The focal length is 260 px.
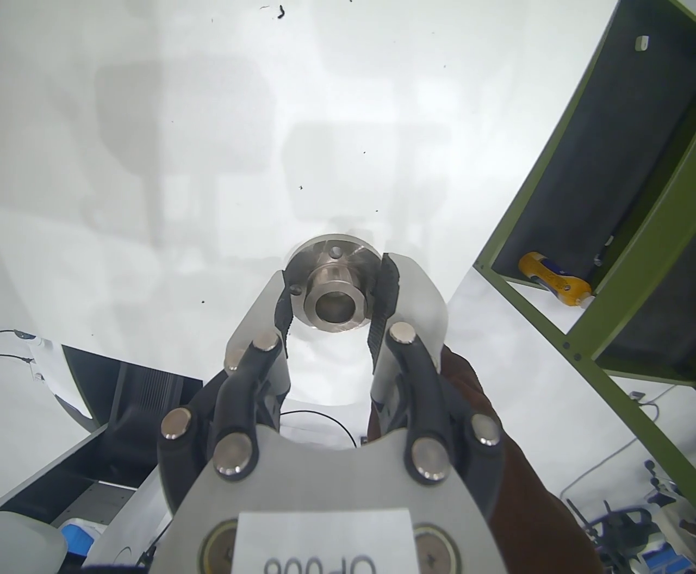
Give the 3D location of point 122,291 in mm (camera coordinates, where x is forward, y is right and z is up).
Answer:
(147, -124, -7)

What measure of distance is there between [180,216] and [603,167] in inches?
34.22

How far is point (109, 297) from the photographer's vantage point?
0.15m

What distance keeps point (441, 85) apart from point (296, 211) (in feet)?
0.26

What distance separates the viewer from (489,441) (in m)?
0.06

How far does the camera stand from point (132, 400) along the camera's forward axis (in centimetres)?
62.2

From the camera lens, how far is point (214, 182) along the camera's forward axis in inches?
4.59

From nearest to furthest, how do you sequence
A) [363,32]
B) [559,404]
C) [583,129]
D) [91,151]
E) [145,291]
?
1. [363,32]
2. [91,151]
3. [145,291]
4. [583,129]
5. [559,404]

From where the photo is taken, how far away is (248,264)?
0.448ft

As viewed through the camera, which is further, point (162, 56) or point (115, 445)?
point (115, 445)

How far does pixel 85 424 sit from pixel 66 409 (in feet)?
0.22

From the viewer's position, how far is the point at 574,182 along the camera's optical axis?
583mm

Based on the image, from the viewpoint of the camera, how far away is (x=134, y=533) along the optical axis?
0.43m

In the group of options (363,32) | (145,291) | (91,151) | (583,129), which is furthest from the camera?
(583,129)

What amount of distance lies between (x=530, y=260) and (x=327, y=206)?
2.472ft

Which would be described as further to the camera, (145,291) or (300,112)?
(145,291)

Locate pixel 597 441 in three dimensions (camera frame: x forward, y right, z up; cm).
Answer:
(127.8, 142.9, -88.4)

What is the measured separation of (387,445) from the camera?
61 mm

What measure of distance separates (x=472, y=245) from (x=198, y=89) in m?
0.14

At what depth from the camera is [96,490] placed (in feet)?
1.83

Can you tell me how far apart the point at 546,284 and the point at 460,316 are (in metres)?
0.35

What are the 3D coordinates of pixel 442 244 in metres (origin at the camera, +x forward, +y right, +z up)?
(0.129, 0.052, 0.017)

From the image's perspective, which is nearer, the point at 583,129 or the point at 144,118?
the point at 144,118
